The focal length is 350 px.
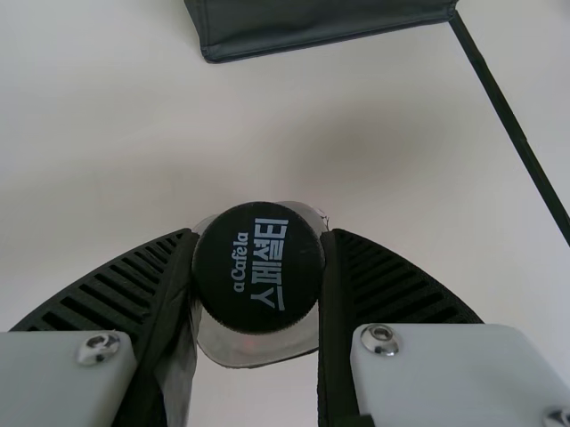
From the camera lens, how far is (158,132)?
0.32 meters

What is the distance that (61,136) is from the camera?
0.31m

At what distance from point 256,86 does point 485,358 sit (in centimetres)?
32.6

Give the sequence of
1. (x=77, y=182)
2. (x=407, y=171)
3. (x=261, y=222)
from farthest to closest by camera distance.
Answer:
(x=407, y=171)
(x=77, y=182)
(x=261, y=222)

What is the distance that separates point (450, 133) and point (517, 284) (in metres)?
0.16

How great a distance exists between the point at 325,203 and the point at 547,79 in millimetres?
305

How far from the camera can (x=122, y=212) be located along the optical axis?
0.30m

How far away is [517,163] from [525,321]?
157mm

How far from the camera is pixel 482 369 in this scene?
0.203 ft

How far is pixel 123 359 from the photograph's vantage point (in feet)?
0.21

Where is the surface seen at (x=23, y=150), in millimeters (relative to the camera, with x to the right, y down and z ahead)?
(-230, -50, 303)

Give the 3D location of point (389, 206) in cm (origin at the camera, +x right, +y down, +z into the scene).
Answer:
(9.8, -0.1, 32.5)

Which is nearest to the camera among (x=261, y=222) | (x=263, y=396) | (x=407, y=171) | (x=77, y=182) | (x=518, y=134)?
(x=261, y=222)

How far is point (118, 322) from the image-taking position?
3.07 inches

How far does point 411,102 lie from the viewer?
0.36 m

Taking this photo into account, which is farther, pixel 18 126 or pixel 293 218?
pixel 18 126

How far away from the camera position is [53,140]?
30.8 centimetres

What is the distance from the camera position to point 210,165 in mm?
318

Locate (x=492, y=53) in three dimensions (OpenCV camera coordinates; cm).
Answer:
(23.6, -17.6, 39.2)

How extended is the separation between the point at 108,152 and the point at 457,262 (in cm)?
33.3

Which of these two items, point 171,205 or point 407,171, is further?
point 407,171

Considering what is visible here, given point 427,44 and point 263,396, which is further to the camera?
point 427,44

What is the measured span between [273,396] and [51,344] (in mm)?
239
